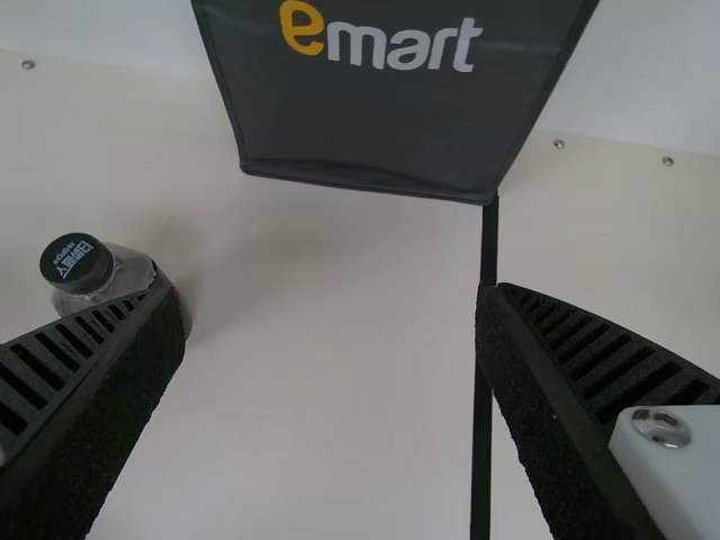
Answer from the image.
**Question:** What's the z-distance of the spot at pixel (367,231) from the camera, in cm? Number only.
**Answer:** 49.2

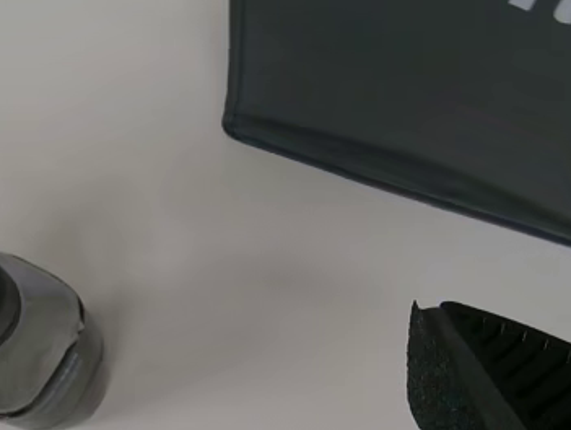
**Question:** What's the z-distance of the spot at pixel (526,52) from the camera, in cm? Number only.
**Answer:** 29.9

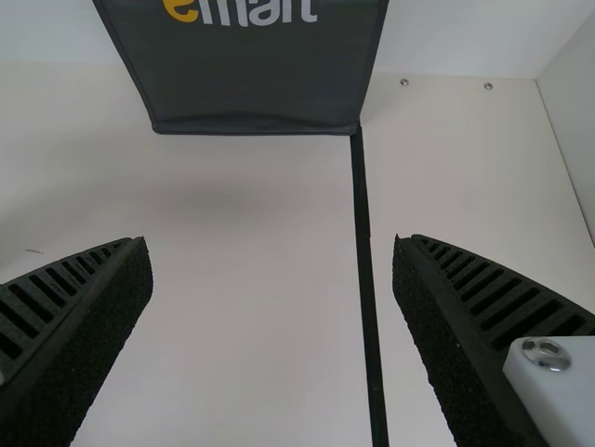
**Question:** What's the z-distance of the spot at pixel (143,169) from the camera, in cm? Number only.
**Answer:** 49.8

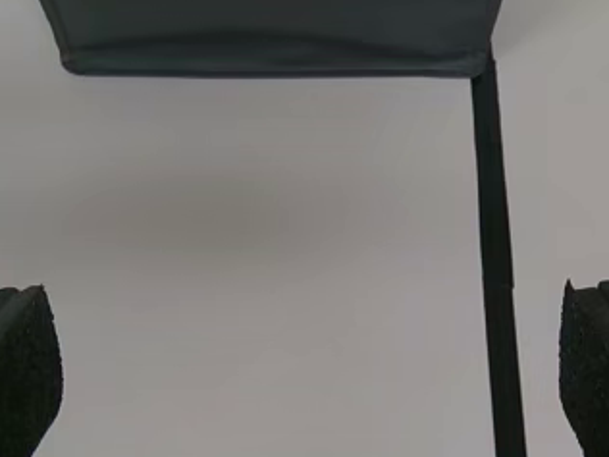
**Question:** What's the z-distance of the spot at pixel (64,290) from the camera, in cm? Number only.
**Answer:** 46.8

